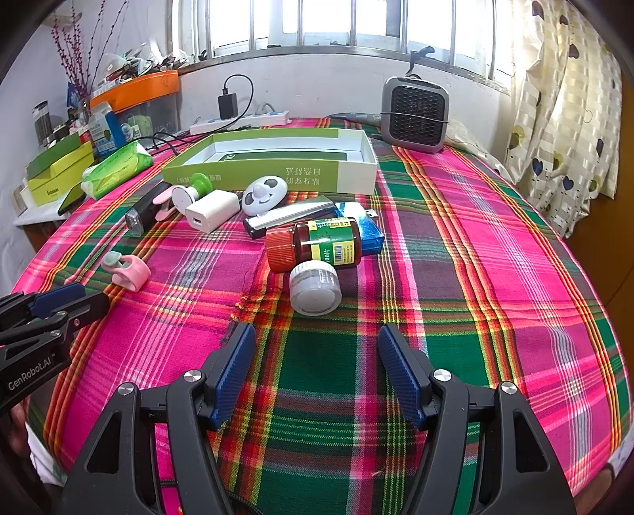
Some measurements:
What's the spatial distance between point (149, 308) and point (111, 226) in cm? About 17.2cm.
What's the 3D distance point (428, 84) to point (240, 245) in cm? About 38.9cm.
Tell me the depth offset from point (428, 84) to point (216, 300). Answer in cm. About -14.7cm.
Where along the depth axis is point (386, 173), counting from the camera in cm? About 28.2cm.
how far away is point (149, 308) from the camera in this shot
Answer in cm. About 13.4cm.
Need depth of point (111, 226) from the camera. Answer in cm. About 21.2cm.
